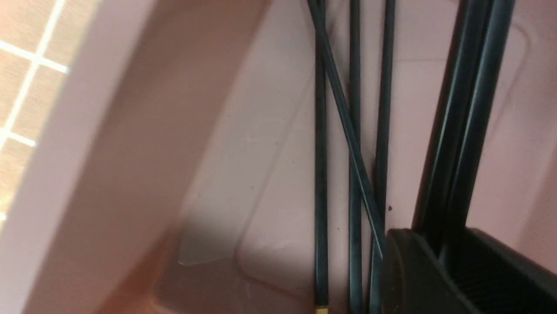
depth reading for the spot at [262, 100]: 20.5 centimeters
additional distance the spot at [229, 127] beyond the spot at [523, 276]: 11.3 centimeters
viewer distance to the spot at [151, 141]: 15.2 centimeters
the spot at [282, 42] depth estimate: 20.5 centimeters
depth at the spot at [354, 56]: 20.5 centimeters
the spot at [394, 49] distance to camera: 20.7 centimeters
